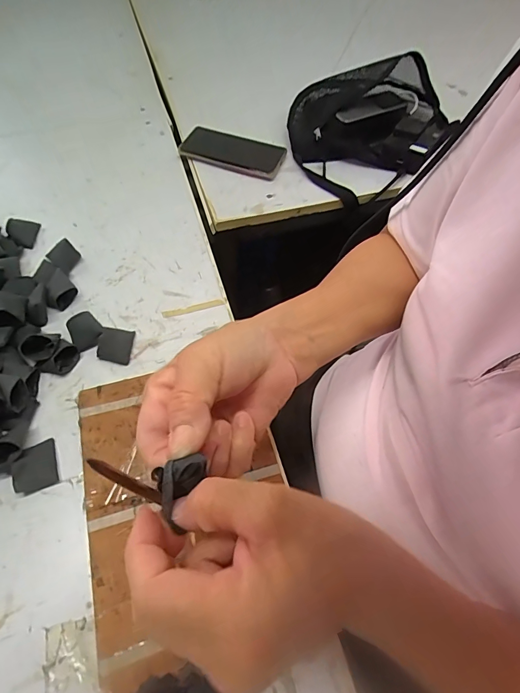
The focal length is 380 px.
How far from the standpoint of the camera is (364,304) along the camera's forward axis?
29.2 centimetres

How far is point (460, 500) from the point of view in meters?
0.221

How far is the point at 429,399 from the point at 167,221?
0.431 meters

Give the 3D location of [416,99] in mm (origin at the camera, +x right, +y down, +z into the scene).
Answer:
(274, -432, 668)

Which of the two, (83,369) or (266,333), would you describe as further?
(83,369)

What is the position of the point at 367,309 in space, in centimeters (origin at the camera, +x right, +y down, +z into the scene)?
(8.3, -2.9, 29.2)

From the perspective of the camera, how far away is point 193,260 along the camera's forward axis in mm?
510

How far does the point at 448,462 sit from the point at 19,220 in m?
0.573

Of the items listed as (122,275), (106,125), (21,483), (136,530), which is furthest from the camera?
(106,125)

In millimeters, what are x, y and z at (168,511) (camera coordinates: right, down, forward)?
(-41, 74, 170)

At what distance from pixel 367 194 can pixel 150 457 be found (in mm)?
538

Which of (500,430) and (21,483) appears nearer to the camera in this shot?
(500,430)

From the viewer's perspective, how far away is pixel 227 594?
130mm

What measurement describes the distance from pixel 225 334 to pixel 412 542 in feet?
0.711

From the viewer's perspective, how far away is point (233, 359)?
20.8 centimetres

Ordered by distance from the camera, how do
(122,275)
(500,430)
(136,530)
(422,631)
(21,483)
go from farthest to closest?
(122,275), (21,483), (500,430), (422,631), (136,530)

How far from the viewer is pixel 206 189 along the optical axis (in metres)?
0.559

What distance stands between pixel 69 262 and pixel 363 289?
0.387 metres

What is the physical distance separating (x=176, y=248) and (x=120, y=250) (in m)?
0.075

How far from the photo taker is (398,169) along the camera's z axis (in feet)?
1.942

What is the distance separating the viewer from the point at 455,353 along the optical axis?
0.224 meters

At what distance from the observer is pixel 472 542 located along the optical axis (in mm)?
219

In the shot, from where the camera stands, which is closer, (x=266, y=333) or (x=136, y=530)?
(x=136, y=530)
